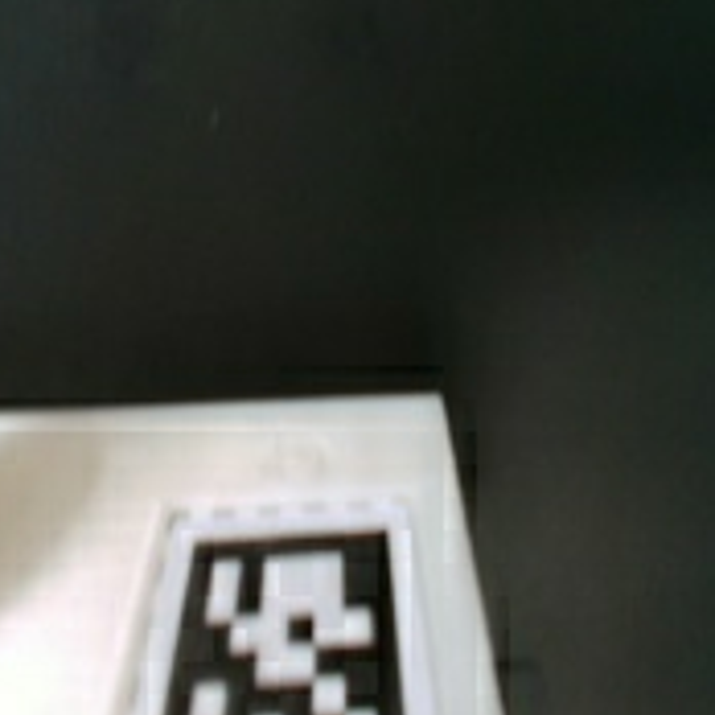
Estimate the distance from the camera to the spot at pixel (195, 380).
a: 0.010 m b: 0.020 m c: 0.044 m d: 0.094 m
d
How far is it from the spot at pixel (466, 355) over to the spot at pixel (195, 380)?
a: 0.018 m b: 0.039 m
b
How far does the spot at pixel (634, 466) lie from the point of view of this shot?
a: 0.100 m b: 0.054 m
a
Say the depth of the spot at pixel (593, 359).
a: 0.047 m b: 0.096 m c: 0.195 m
b
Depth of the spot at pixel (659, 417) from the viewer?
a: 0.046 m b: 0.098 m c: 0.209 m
b
